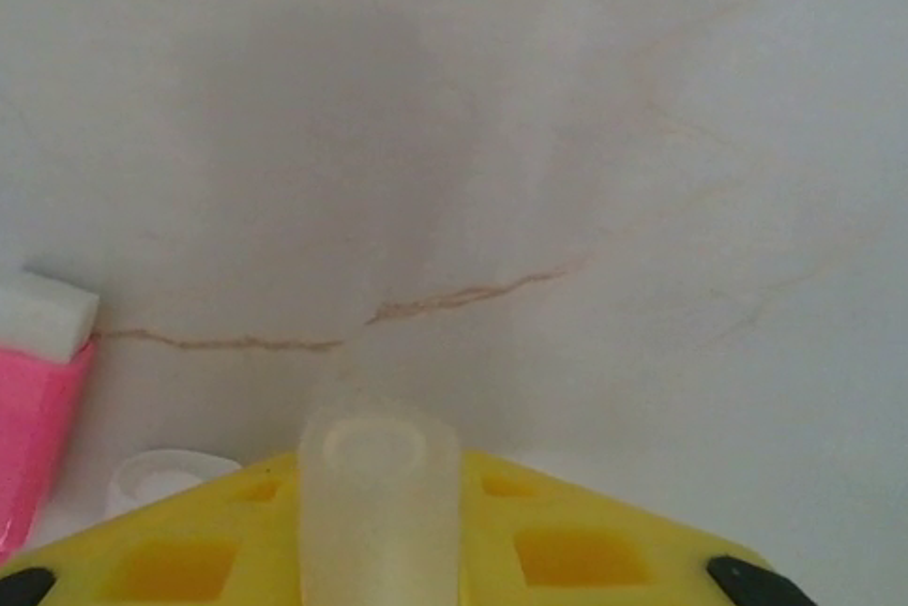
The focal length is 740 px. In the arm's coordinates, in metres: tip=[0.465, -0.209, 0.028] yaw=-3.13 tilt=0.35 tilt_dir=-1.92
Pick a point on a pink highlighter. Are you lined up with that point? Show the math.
Pink highlighter: at (27, 355)
Going straight down, the gripper lands at: (375, 465)
Error right in the picture ≈ -0.040 m
Error up in the picture ≈ 0.020 m
Picture right, in the arm's axes = (cos(yaw), sin(yaw)) = (cos(-3.13), sin(-3.13)) = (-1.000, -0.012)
Picture up, in the arm's axes = (-sin(yaw), cos(yaw)) = (0.012, -1.000)
Move = error right · picture right + error up · picture up = -0.040 · (-1.000, -0.012) + 0.020 · (0.012, -1.000) = (0.040, -0.020) m
New position = tip + move = (0.465, -0.209) + (0.040, -0.020) = (0.505, -0.229) m
Length of the move = √(0.040² + (-0.020)²) = 0.045 m
Lined up (within 0.02 m)? 0.045 ≥ 0.02, so no
